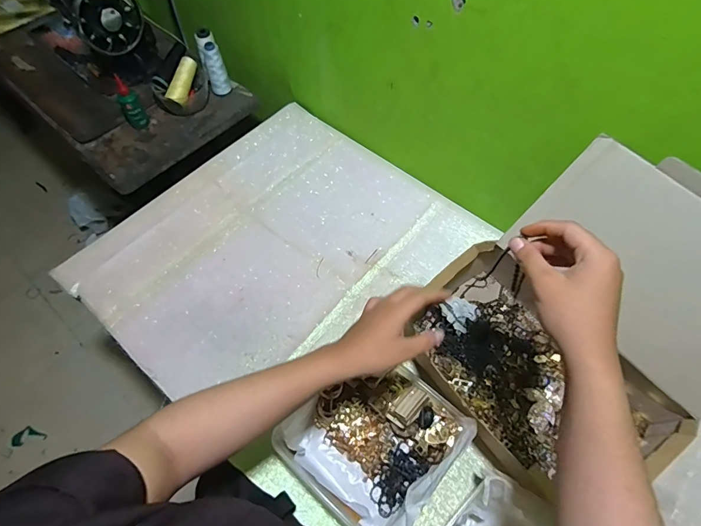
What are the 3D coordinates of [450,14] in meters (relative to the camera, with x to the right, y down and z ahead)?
(0.132, -0.333, 0.545)

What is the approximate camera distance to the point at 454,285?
675mm

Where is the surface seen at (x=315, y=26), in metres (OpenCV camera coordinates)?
(-0.066, -0.437, 0.741)

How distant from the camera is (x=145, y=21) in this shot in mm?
868

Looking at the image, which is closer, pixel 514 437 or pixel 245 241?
pixel 514 437

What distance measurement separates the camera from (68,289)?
67.8cm

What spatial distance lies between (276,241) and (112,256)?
29.9 cm

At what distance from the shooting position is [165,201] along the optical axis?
768 millimetres

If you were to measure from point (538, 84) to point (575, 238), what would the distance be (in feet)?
0.981

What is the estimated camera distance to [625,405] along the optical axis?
11.18 inches

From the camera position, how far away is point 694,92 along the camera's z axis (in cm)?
42.8

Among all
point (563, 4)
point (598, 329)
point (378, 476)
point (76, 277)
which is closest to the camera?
point (598, 329)

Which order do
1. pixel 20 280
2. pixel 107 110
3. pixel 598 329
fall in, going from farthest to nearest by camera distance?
pixel 20 280
pixel 107 110
pixel 598 329

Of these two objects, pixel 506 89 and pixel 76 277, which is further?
pixel 76 277

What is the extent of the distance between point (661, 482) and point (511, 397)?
0.731 ft

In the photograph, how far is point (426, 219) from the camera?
0.763 meters

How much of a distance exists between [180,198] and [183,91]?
0.281m

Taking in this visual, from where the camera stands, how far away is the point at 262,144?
0.850 meters

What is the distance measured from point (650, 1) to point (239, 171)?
66.9cm

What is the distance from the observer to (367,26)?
0.658 meters

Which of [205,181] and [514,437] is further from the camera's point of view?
[205,181]

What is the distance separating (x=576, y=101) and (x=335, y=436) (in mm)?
532

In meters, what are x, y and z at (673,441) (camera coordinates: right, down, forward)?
(0.382, 0.212, 0.481)
